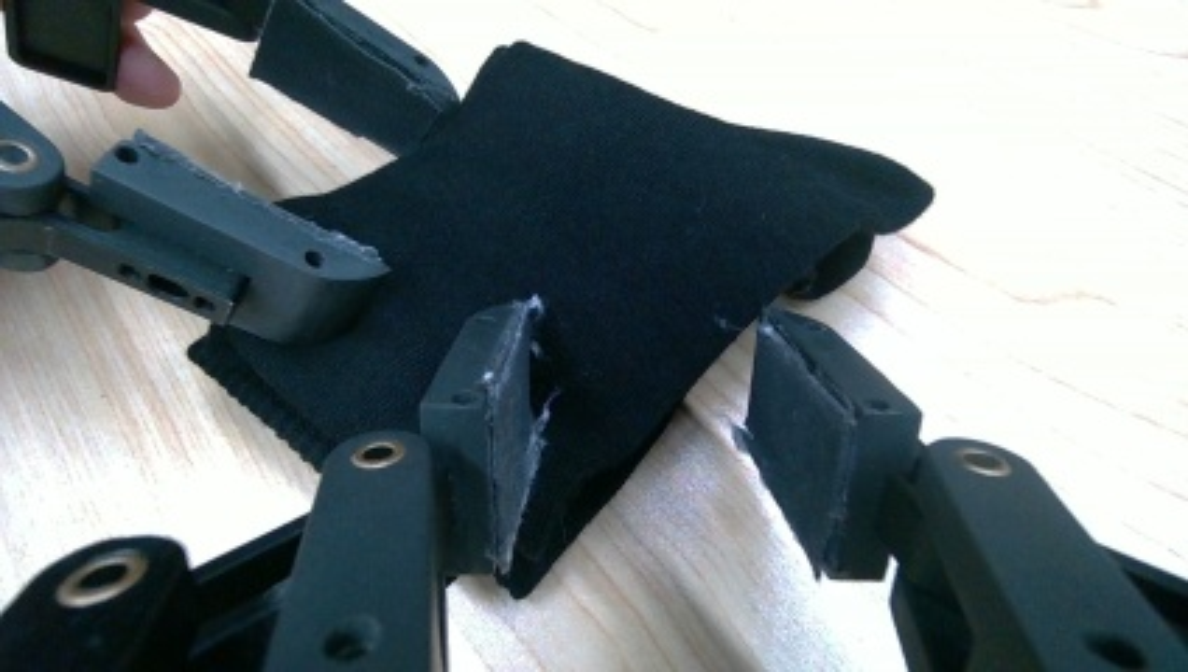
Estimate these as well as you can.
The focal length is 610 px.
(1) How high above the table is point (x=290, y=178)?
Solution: Roughly 0.0 cm.
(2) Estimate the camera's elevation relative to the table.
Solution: Roughly 11.5 cm.
